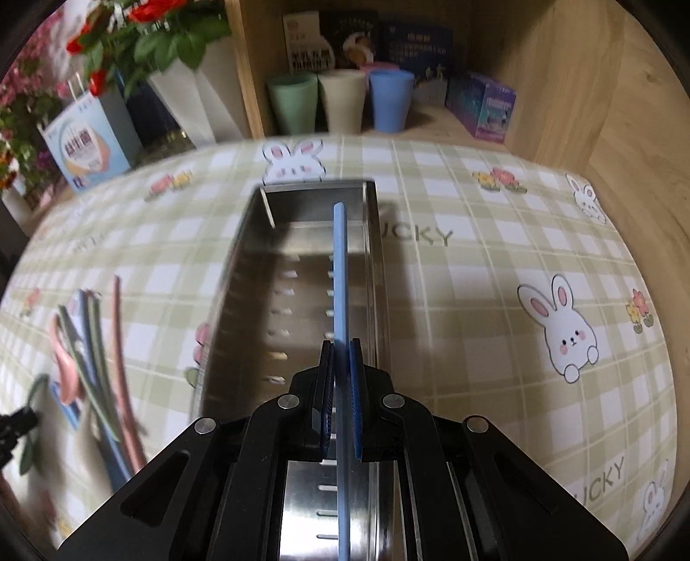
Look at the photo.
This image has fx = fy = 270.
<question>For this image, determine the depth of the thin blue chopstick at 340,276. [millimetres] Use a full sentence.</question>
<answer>From where the picture was taken, the thin blue chopstick at 340,276 is about 131 mm away.</answer>
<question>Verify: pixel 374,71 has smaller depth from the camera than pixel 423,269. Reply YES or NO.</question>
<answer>NO.</answer>
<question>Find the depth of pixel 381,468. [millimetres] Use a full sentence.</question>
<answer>The camera sees pixel 381,468 at a depth of 90 mm.</answer>
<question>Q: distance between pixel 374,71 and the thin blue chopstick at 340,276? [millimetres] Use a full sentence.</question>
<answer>The real-world distance between pixel 374,71 and the thin blue chopstick at 340,276 is approximately 389 mm.</answer>
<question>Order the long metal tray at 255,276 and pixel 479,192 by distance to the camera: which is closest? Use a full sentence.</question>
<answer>In the comparison between the long metal tray at 255,276 and pixel 479,192, the closer to the camera is the long metal tray at 255,276.</answer>
